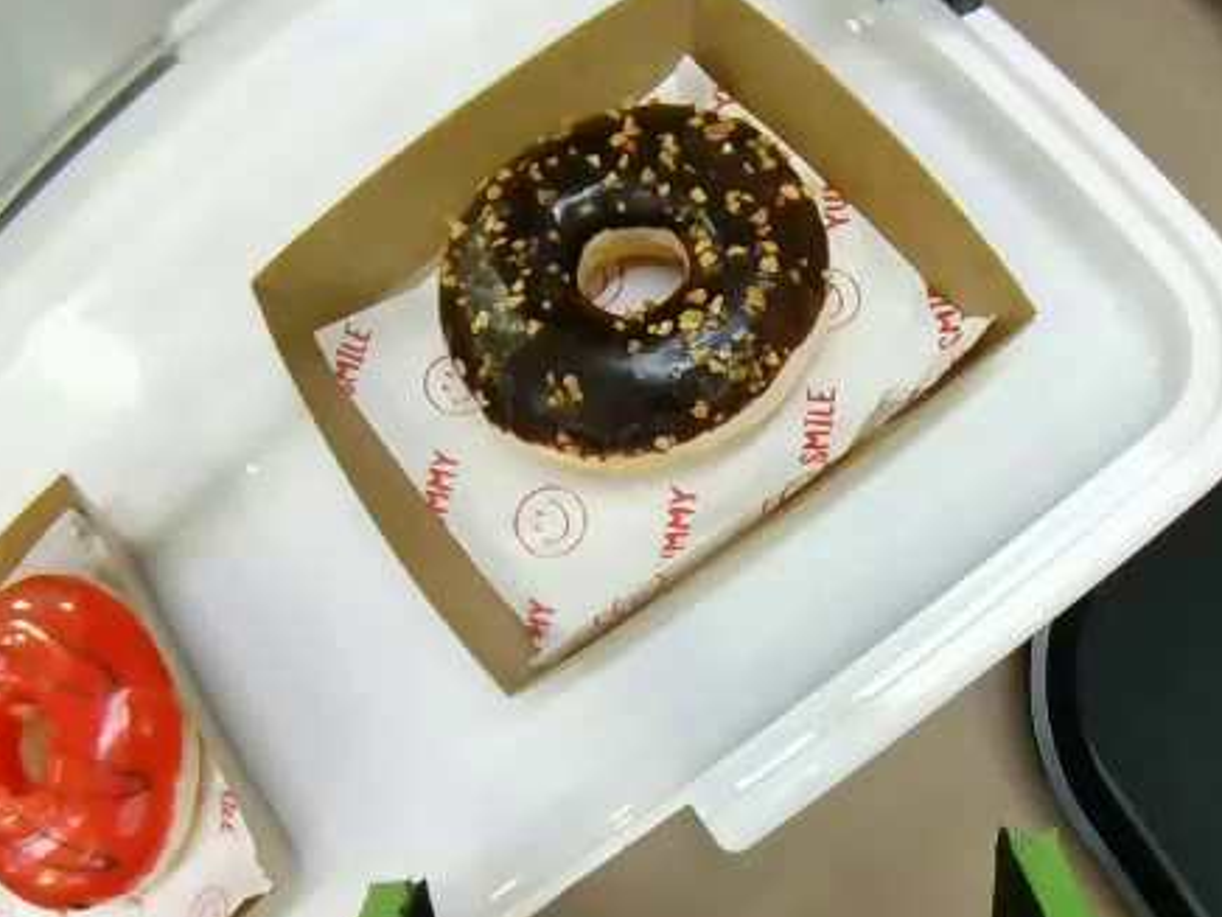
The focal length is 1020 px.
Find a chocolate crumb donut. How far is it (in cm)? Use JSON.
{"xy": [690, 186], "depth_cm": 21.7}
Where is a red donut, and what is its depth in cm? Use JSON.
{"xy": [63, 727], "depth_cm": 22.9}
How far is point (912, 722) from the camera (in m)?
0.21
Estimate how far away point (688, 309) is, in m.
0.21
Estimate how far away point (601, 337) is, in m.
0.21
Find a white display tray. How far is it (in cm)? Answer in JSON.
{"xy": [93, 349], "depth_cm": 28.4}
